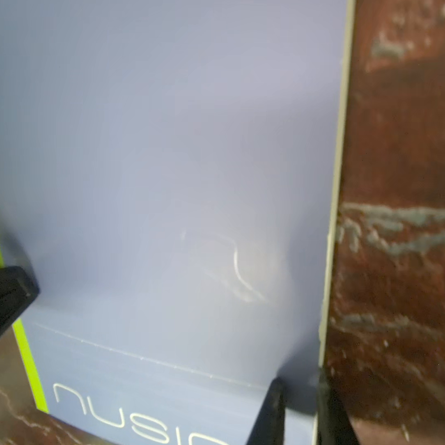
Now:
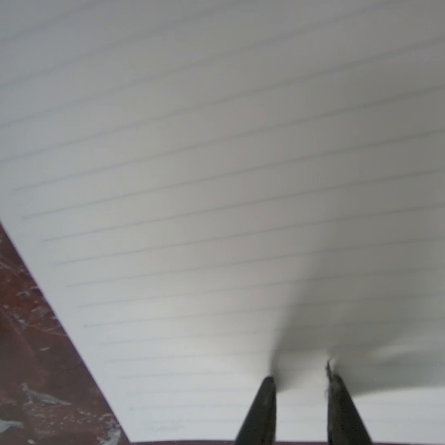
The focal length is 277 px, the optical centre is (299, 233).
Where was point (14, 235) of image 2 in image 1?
out of view
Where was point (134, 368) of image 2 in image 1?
out of view
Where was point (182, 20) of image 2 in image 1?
out of view
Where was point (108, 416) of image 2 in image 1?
out of view
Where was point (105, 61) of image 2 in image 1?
out of view
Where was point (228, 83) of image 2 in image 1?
out of view
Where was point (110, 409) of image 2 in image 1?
out of view
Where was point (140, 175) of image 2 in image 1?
out of view
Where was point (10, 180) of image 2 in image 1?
out of view
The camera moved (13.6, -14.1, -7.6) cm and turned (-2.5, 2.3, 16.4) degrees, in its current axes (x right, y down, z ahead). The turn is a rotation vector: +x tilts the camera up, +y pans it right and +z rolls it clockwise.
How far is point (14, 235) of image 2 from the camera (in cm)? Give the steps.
Match in image 1: out of view, so can't triangulate
Depth by eye: about 9.2 cm
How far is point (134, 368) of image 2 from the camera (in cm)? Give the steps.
Match in image 1: out of view, so can't triangulate
Depth by eye: about 10.8 cm
